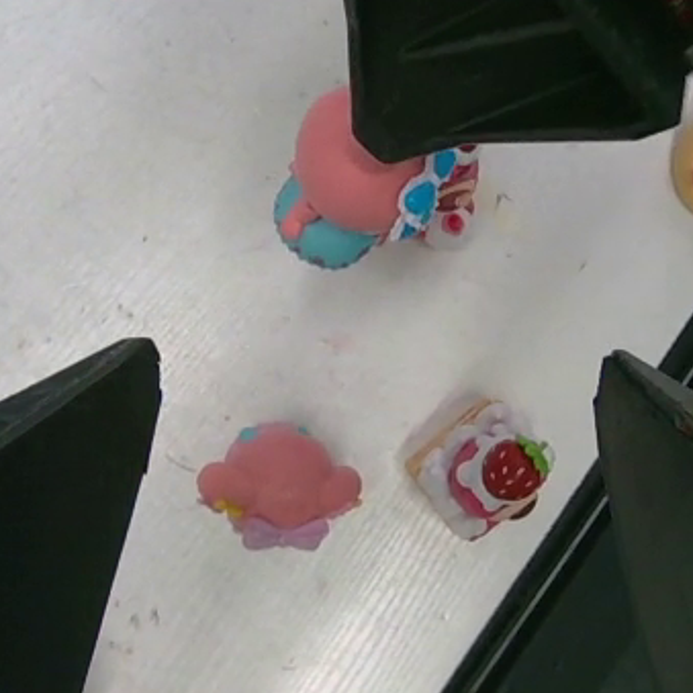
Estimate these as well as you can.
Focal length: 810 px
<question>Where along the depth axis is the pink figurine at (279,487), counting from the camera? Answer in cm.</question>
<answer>Estimated at 28 cm.</answer>
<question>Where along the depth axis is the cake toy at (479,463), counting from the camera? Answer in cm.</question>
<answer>Estimated at 30 cm.</answer>
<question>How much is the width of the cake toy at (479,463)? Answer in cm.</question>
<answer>Around 5 cm across.</answer>
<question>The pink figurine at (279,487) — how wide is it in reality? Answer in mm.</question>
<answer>Close to 48 mm.</answer>
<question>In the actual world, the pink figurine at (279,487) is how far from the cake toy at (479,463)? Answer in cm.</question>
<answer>Around 7 cm, point to point.</answer>
